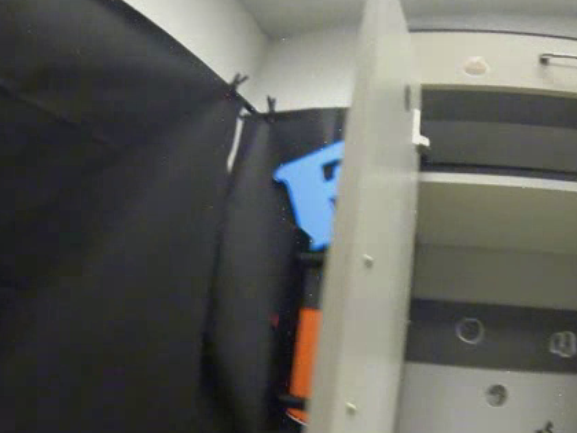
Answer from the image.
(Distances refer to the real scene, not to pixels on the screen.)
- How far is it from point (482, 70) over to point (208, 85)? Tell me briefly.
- About 78.2 centimeters, straight-line.
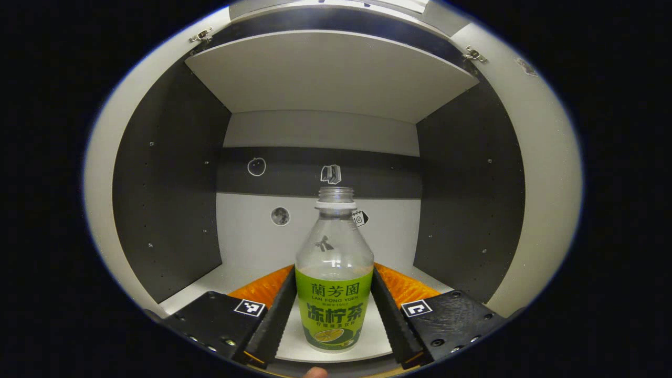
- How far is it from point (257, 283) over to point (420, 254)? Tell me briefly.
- About 35.8 centimeters, straight-line.
